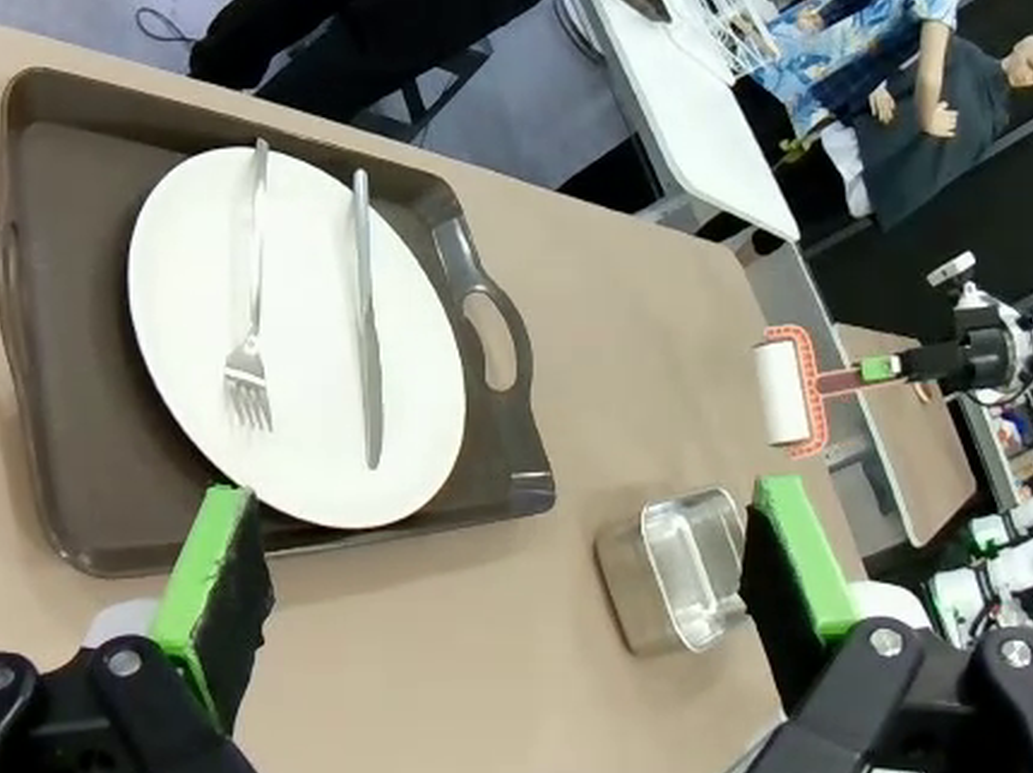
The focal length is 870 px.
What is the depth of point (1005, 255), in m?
4.030
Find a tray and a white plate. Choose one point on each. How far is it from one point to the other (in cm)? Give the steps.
Tray: pixel (118, 476), depth ≈ 40.0 cm
White plate: pixel (188, 262), depth ≈ 48.5 cm
Offset across the image ≈ 10.7 cm
Depth offset = 48.5 − 40.0 = 8.5 cm
Total distance = √(offset across the image² + depth offset²) = √(10.7² + 8.5²) = 13.7 cm
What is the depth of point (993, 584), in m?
1.746
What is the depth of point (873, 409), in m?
1.973
